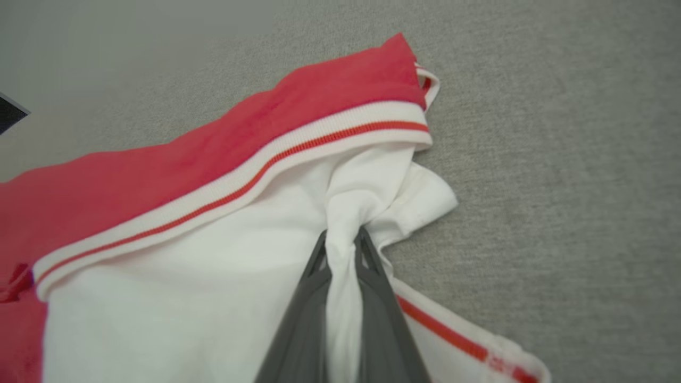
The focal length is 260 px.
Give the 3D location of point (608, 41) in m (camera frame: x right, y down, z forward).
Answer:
(0.116, -0.073, 0.105)

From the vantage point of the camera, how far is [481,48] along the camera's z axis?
12.4 centimetres

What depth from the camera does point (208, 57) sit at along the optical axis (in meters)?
0.217

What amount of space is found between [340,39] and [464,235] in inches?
5.82

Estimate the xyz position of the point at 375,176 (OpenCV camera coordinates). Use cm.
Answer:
(1.3, -1.3, 9.4)

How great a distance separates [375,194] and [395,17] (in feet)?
0.441

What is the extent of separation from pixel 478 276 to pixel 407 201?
1.24 inches

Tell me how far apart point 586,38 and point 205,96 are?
0.215 m

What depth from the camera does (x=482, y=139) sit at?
3.91 inches

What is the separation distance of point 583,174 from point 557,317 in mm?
48

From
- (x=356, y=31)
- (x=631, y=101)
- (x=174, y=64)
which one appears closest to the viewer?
(x=631, y=101)

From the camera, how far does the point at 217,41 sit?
23.0 cm

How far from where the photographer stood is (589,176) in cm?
8.2

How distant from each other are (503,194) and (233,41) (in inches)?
9.46

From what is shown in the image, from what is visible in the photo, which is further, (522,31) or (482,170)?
(522,31)

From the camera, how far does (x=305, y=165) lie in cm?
10.1

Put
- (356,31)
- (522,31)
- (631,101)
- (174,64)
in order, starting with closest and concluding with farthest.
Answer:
(631,101)
(522,31)
(356,31)
(174,64)

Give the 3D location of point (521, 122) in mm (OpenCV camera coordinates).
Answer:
(69, -34, 98)

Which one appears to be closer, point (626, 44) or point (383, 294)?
point (383, 294)

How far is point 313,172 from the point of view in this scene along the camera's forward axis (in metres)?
0.101

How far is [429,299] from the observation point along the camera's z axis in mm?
80

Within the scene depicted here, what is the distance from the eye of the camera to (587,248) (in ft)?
0.242

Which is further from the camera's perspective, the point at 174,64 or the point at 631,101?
the point at 174,64
